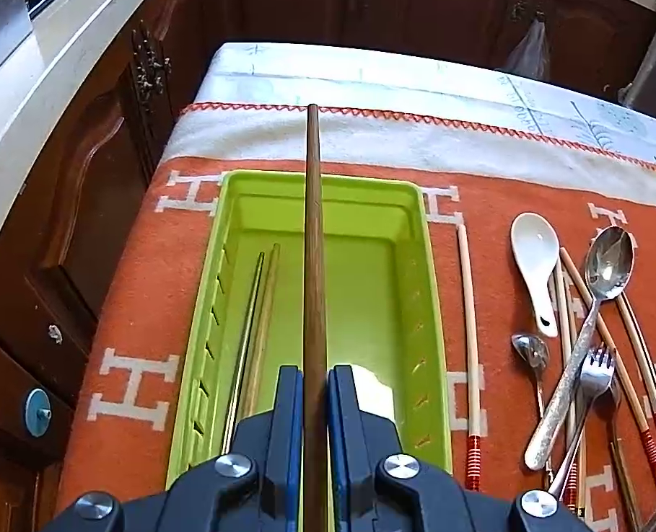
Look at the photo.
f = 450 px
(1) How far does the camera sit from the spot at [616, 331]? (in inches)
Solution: 10.5
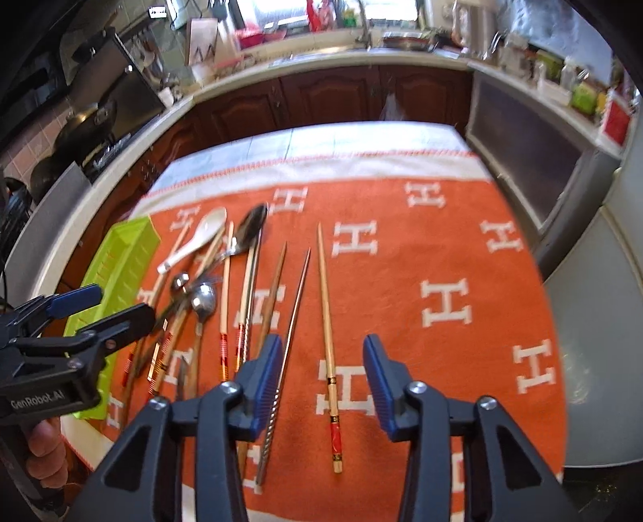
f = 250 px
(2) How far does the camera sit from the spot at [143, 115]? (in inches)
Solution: 24.1
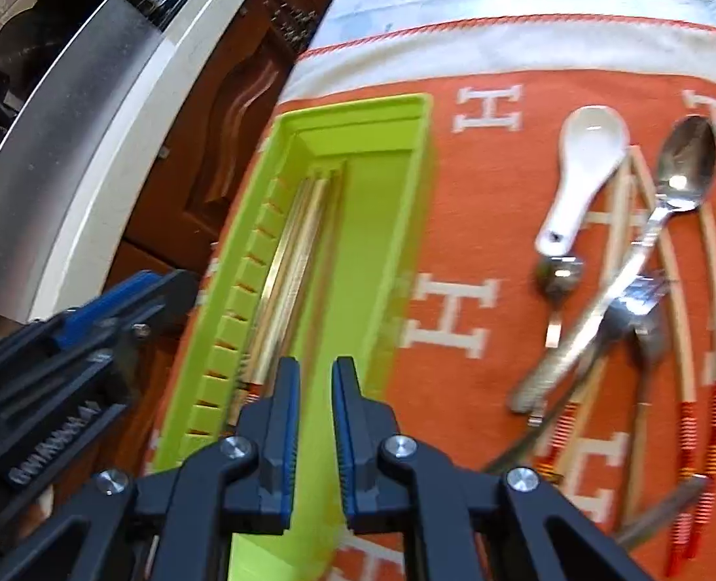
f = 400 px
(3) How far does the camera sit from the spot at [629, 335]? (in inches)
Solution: 6.6
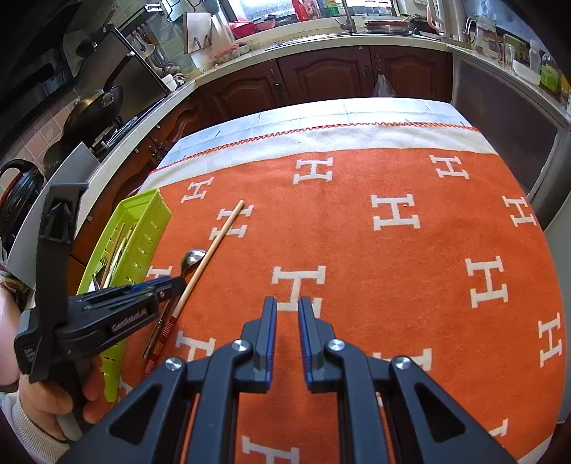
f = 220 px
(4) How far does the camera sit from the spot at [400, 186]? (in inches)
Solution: 7.9
